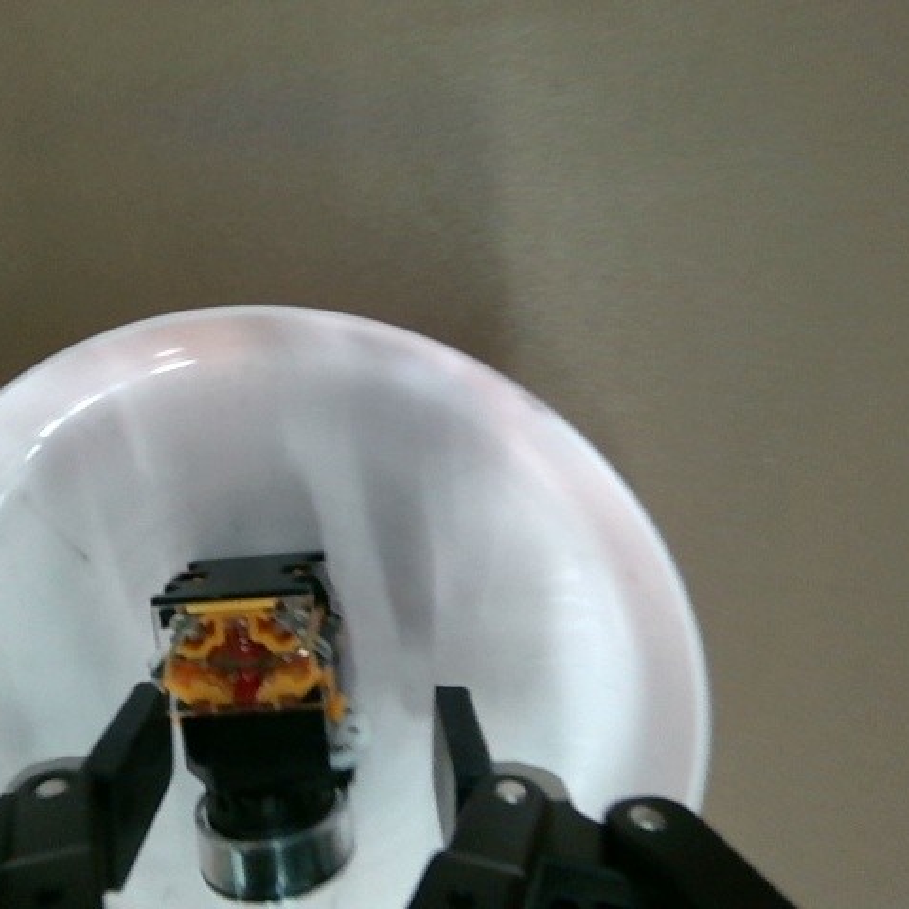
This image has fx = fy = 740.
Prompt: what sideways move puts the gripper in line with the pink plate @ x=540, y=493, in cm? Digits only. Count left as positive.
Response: -5.1

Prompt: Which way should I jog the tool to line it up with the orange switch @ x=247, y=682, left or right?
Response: left

